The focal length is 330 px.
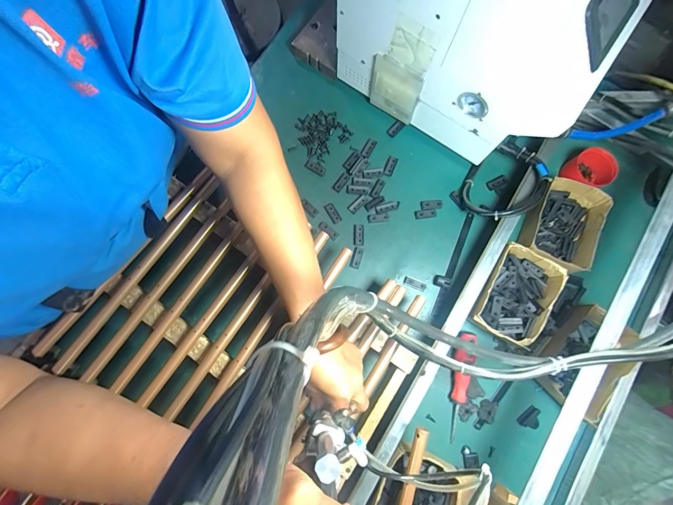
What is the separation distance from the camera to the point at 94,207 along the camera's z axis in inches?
11.01

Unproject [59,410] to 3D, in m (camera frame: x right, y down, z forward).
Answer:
(-0.219, 0.125, 0.262)

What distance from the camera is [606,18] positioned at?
0.362 metres

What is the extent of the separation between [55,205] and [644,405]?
1.078m

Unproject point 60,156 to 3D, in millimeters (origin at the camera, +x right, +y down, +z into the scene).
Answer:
(-190, -67, 228)

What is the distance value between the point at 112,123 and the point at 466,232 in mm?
511

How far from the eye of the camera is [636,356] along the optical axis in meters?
0.363

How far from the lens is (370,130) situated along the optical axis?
609mm

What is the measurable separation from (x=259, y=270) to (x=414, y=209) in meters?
0.286

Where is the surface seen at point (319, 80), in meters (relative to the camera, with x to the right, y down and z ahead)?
(-0.033, -0.329, 0.629)

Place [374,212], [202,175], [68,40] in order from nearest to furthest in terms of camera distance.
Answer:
[68,40]
[202,175]
[374,212]

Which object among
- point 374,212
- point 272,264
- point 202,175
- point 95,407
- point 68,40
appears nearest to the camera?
point 68,40

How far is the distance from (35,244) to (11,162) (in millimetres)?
72

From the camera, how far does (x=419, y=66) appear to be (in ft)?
1.538

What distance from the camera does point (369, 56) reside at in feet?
1.674

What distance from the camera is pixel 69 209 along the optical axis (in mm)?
259

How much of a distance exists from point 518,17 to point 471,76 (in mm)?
84

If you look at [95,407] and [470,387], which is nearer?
[95,407]

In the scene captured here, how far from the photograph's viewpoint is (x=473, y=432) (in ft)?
1.698

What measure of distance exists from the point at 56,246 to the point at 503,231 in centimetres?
55.4

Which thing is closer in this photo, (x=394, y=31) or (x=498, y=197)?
(x=394, y=31)

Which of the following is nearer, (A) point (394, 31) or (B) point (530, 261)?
(A) point (394, 31)

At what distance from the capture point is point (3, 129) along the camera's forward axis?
195mm
